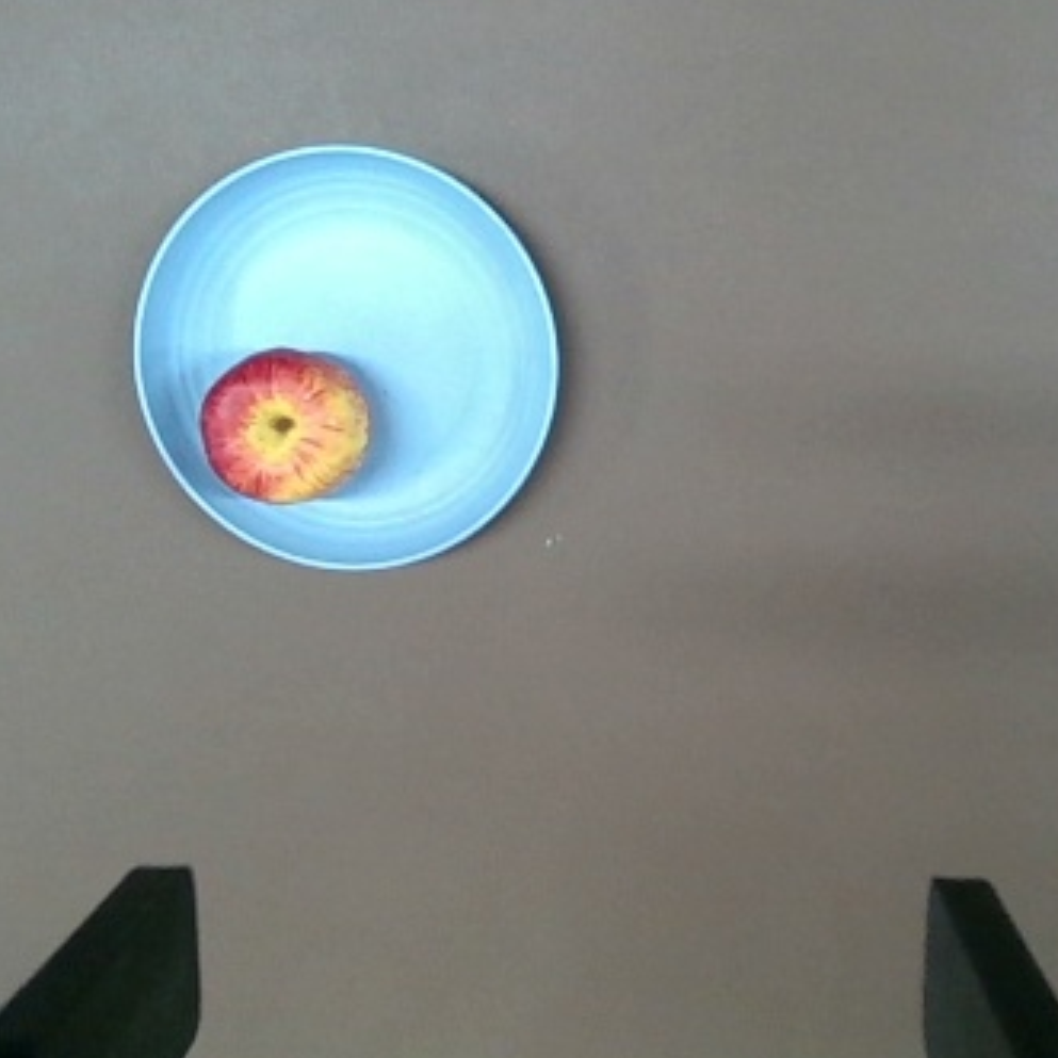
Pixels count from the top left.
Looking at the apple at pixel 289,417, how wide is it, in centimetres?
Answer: 7.2 cm.
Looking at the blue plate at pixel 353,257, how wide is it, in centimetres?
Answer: 19.8 cm.
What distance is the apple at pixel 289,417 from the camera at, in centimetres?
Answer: 54.7 cm.
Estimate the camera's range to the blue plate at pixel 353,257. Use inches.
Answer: 23.2 in.
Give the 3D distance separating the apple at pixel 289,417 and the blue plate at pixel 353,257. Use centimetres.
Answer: 9.0 cm.
